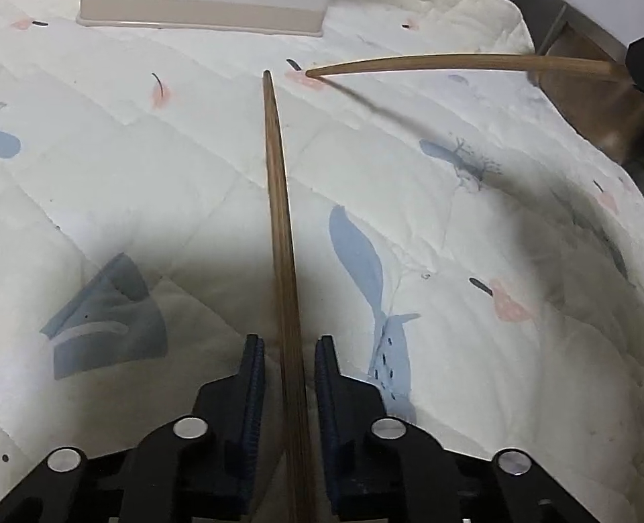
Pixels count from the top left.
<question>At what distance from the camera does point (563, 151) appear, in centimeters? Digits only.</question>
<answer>31.9</answer>
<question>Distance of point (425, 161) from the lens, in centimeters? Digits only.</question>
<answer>22.4</answer>
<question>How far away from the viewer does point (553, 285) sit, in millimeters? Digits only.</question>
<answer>195</answer>
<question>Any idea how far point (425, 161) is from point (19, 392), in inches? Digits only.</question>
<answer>8.6</answer>
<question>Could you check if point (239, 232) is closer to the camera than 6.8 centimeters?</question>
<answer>no</answer>
